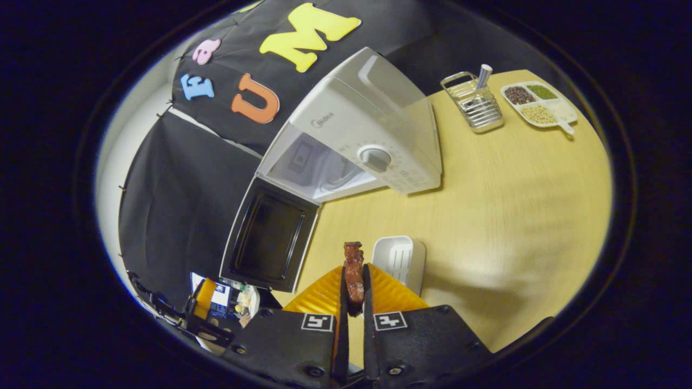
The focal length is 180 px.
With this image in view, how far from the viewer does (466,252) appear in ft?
0.621

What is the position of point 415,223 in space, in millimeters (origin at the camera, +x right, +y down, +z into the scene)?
(115, 49, 281)

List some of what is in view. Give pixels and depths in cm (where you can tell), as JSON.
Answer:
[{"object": "microwave", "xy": [367, 135], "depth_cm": 18.2}, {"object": "wire rack", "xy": [473, 102]}, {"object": "food", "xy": [354, 256], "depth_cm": 13.1}, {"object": "dish", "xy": [397, 259], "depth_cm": 25.0}]

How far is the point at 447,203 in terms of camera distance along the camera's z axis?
0.251m

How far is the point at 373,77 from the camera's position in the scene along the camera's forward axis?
0.545 feet

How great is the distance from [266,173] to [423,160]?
382 millimetres

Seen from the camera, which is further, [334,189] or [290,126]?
[334,189]

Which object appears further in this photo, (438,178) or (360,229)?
(360,229)

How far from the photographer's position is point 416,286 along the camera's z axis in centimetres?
19.6

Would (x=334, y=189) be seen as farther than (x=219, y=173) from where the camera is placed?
No

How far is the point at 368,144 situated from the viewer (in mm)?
195

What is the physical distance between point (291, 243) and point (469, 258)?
442 mm

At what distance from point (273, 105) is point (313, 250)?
74.2 cm

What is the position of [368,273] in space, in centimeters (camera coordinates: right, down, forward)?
(1.5, 6.3, 11.6)

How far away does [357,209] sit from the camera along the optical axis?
0.424 m

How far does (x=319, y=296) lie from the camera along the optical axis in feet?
0.288

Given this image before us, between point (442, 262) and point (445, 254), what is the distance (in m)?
0.014

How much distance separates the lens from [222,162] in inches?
33.95
